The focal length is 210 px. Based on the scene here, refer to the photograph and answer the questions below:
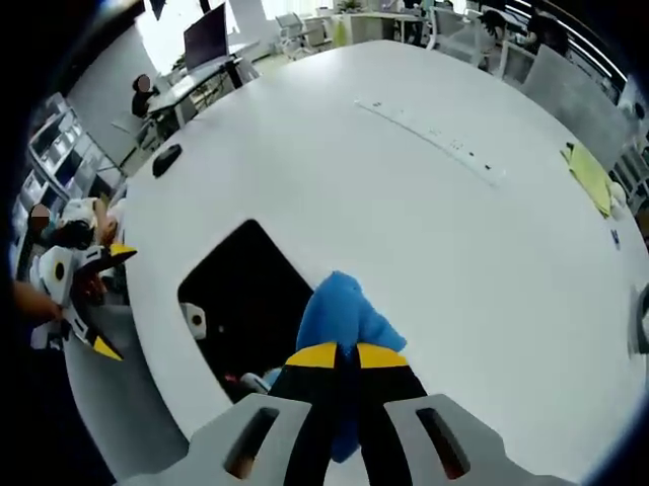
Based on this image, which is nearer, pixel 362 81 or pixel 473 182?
pixel 473 182

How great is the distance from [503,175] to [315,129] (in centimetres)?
32.6

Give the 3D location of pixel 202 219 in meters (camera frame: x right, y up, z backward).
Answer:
(-0.212, 0.044, -0.282)

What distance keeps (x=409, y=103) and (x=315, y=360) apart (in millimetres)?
453

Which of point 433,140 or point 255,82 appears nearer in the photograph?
point 433,140

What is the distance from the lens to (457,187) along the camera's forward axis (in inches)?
9.89

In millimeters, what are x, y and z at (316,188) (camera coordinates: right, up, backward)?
(-28, 77, -273)

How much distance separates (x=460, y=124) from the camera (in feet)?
1.010

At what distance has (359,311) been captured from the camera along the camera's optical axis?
0.121m

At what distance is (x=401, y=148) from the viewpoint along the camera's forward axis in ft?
0.949

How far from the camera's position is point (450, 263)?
0.213m

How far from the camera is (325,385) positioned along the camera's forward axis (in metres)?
0.067

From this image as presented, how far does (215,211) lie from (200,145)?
0.247m

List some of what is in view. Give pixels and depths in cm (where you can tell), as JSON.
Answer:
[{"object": "mirror", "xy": [243, 304]}, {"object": "cloth", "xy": [341, 314], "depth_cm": 11.9}]

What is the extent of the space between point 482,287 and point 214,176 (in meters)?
0.434

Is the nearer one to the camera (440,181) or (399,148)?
(440,181)

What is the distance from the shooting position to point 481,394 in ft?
0.490

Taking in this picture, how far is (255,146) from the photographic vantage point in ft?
1.095
